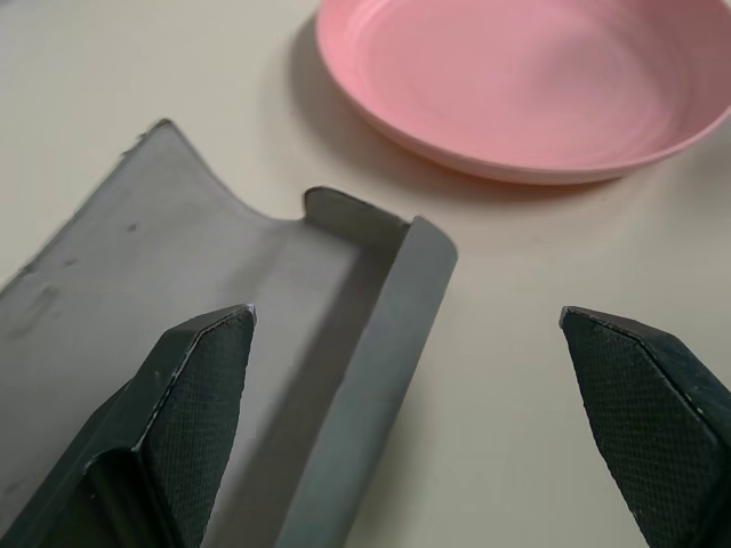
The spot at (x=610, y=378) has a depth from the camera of 82 mm.
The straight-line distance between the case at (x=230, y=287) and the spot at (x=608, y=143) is 172 mm.
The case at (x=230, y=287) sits 173 mm from the camera.
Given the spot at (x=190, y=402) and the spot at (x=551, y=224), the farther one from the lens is the spot at (x=551, y=224).
